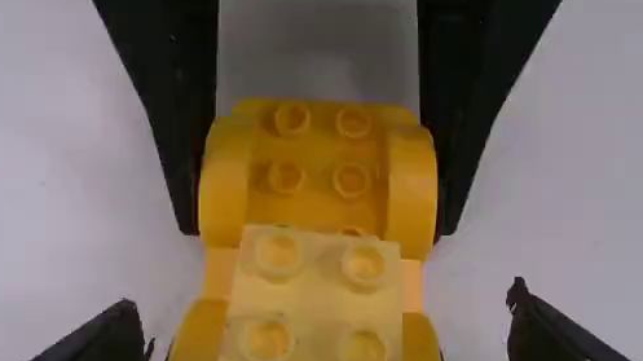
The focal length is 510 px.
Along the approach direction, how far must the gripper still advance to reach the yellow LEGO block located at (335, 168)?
38 millimetres
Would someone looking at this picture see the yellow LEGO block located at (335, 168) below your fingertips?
no
